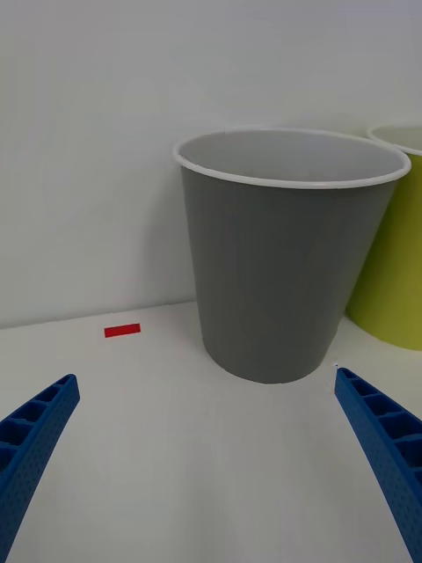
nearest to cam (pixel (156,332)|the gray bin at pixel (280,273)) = gray bin at pixel (280,273)
